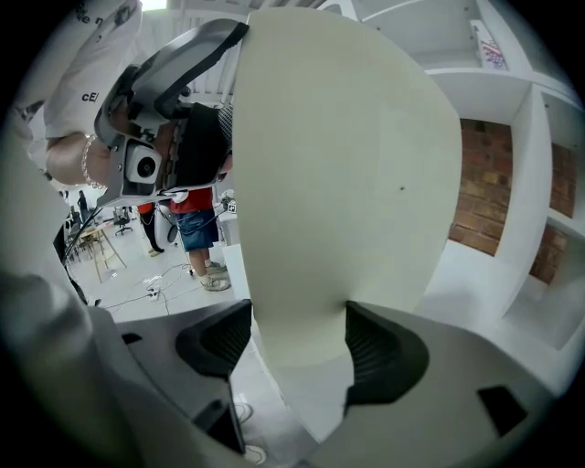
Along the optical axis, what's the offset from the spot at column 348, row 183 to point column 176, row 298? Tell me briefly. 1.013 m.
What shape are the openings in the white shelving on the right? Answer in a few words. Roughly rectangular
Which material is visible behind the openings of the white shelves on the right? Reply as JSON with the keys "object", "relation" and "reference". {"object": "red-brown brick", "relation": "behind", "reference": "white shelves"}
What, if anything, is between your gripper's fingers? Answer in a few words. A pale cream, flat panel-like object
